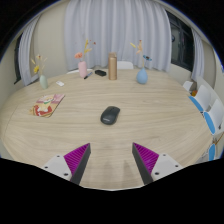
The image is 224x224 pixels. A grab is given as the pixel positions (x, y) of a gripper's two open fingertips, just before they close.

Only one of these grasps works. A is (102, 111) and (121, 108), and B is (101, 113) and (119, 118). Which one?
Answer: B

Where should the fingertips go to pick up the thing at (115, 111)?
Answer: [[99, 115], [120, 116]]

